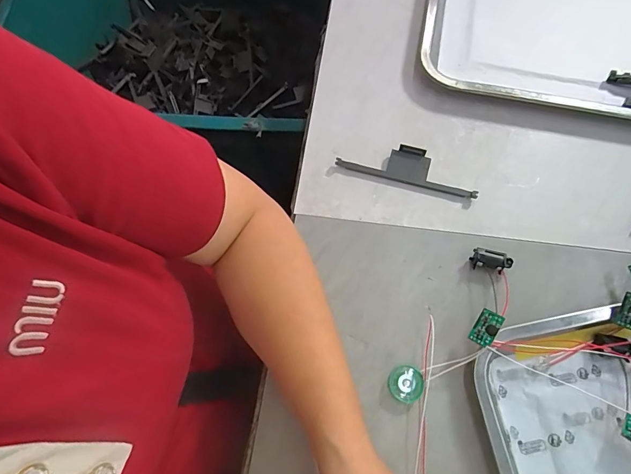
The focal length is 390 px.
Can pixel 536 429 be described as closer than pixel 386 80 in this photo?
Yes

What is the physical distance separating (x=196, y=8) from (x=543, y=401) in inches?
37.95

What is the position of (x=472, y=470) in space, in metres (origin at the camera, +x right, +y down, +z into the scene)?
(0.123, 0.181, 0.289)

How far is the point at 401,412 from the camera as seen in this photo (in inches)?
12.12

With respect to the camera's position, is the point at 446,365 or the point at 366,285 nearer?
the point at 446,365

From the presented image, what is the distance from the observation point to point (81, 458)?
0.703 feet

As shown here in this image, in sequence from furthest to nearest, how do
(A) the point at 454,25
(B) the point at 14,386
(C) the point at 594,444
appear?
1. (A) the point at 454,25
2. (C) the point at 594,444
3. (B) the point at 14,386

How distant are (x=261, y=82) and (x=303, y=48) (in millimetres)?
152

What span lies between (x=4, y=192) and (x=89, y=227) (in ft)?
0.13

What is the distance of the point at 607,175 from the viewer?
369 millimetres

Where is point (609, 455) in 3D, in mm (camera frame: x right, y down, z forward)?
(230, 170, 279)

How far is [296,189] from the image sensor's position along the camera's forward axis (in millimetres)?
395

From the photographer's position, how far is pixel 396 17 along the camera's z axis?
1.470 feet

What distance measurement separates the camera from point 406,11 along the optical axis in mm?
454

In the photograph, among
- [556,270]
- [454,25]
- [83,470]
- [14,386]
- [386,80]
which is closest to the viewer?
[14,386]

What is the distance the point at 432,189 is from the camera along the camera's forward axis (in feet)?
1.22

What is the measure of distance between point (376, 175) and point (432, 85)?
0.12m

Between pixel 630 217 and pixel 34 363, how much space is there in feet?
1.53

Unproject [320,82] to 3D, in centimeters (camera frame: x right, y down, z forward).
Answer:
(0.9, -16.9, 43.5)

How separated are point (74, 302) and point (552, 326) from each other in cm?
33.0

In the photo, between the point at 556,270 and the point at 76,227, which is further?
the point at 556,270

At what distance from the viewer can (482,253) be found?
1.096ft

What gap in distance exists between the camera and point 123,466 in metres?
0.23
